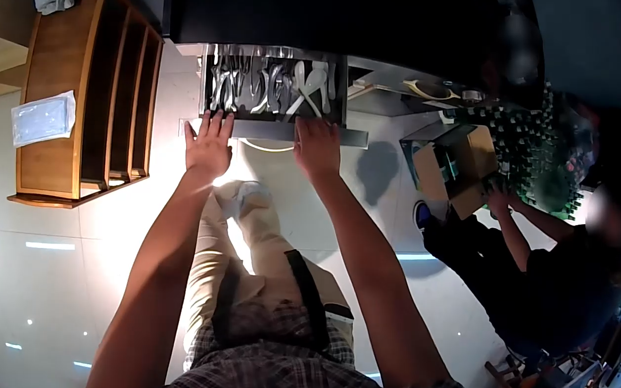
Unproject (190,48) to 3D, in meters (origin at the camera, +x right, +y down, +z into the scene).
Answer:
(-0.232, -0.307, 0.538)

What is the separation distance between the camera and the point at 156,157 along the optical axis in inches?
48.62

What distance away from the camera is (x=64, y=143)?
1.965ft

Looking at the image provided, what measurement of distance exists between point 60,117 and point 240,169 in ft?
2.673

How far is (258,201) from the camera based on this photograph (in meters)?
1.315

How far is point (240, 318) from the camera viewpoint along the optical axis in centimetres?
43.0

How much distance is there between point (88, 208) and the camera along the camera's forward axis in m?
1.155

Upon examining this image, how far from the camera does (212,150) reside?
515mm

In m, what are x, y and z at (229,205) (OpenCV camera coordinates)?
(-0.362, 0.049, 1.324)

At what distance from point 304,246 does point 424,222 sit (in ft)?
2.242

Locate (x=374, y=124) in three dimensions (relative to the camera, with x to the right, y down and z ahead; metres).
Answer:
(0.326, -0.347, 1.478)

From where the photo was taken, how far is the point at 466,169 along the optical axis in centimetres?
132.0

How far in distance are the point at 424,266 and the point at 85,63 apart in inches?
67.71

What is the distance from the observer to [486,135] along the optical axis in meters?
1.158

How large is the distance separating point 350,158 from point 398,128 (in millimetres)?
307

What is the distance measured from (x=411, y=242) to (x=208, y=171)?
1.357 m

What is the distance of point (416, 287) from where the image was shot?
1.750 m
